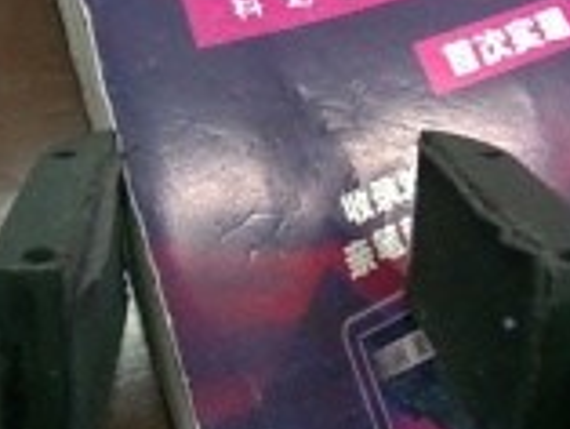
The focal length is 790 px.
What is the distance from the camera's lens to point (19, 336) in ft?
0.222

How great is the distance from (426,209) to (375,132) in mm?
21

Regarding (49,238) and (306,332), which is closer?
(49,238)

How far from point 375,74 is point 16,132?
5.5cm

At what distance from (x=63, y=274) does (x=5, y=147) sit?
5.6 cm

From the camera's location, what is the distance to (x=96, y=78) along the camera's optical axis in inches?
3.96

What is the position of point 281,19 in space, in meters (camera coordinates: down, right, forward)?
(-0.029, -0.001, 0.116)

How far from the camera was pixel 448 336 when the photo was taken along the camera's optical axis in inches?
3.55

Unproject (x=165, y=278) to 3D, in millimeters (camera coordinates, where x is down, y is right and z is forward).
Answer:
(7, -14, 94)

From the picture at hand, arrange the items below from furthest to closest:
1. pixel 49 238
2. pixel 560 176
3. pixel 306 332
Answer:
pixel 560 176, pixel 306 332, pixel 49 238

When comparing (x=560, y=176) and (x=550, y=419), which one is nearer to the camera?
(x=550, y=419)

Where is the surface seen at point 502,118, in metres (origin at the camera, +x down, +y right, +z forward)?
(-0.015, 0.032, 0.121)

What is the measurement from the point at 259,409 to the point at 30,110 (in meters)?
0.058

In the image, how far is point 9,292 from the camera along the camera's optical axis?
0.219 ft

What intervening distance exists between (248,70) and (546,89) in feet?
0.162

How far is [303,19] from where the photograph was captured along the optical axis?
117mm

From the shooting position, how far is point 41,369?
2.70 inches

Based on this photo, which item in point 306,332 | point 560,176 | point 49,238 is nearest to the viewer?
point 49,238

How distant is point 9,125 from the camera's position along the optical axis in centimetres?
11.7

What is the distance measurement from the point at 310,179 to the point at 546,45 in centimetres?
5.4

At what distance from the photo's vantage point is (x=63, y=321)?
68mm

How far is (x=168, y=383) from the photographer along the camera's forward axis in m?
0.093

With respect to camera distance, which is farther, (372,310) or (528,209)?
(372,310)
